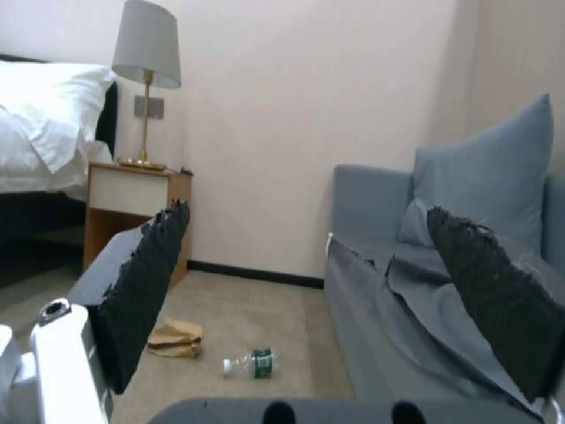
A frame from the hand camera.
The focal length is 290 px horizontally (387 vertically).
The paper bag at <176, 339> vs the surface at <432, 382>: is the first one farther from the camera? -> Yes.
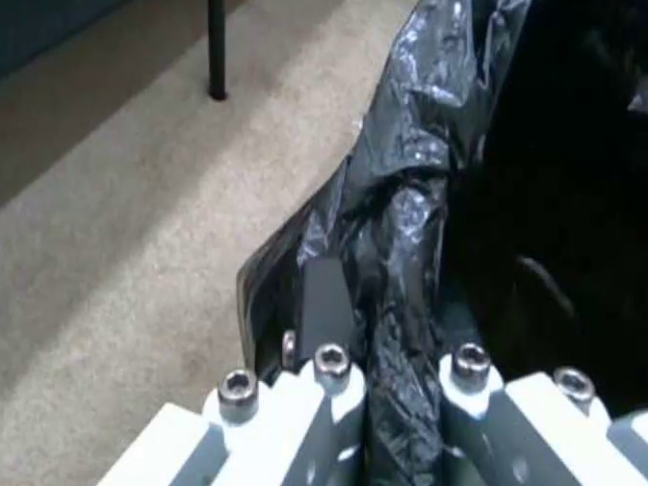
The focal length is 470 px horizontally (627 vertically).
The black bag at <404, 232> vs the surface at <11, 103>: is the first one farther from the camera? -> No.
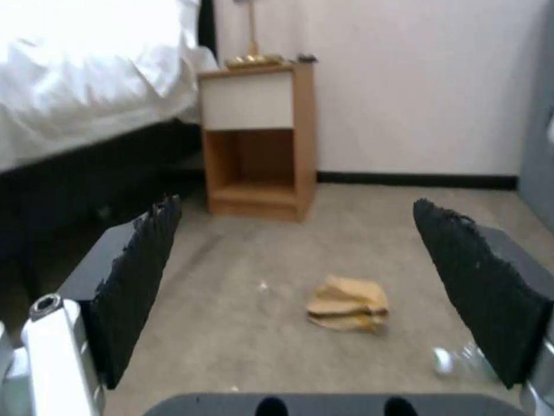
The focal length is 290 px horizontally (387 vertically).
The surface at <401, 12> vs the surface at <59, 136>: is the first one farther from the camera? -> Yes.
